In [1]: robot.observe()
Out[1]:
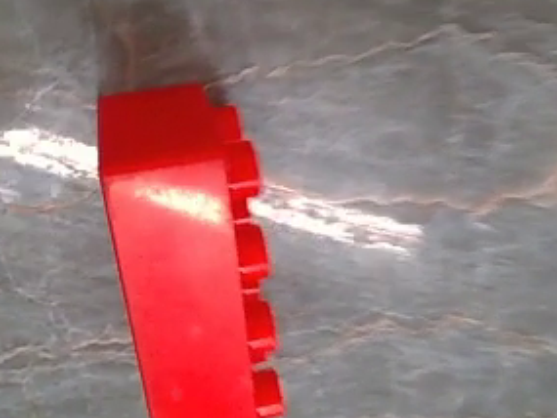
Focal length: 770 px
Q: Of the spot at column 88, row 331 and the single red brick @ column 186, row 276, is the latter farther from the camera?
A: no
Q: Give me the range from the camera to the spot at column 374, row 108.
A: about 0.151 meters
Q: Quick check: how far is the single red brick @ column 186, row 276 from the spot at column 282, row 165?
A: about 0.039 meters
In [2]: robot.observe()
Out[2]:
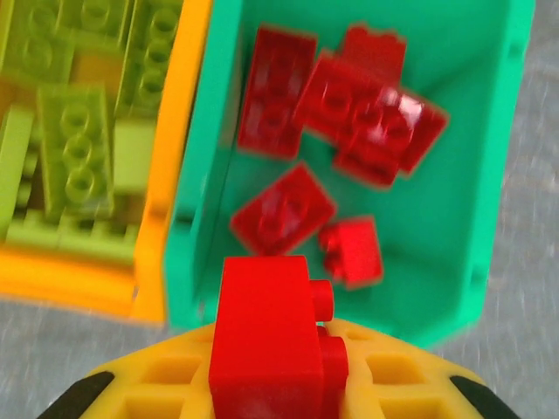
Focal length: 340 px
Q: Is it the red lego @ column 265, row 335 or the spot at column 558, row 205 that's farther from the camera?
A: the spot at column 558, row 205
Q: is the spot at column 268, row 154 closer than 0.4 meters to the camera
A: yes
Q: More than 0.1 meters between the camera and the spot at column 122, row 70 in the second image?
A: yes
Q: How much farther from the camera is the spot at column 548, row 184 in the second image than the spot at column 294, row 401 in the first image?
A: 0.034 meters
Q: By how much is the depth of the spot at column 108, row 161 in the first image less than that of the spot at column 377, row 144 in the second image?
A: 0.050 meters
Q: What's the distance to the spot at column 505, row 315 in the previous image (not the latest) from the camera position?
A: about 0.184 meters
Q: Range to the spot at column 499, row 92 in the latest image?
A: about 0.133 meters
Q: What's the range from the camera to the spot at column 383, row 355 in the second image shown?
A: about 0.071 meters
